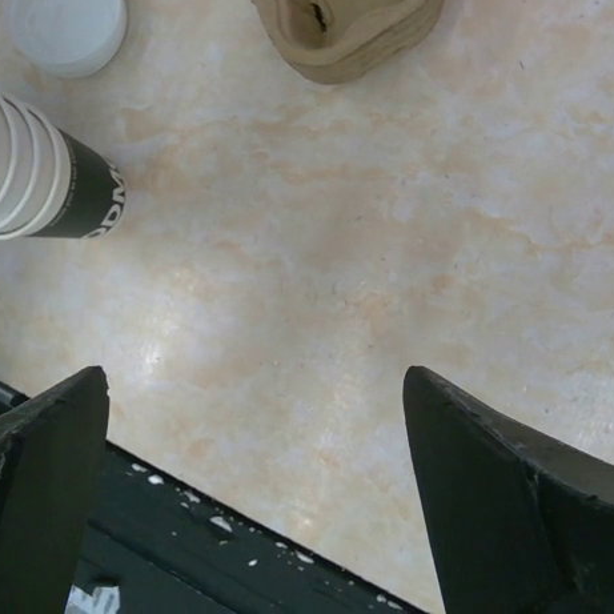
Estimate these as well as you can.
What side-to-side motion aligns the claw with the white lid at <68, 7>? Reply in plain English.

Maybe 15 cm to the left.

camera to the white lid at <68, 7> distance pls
Reply in plain English.

It's about 45 cm away.

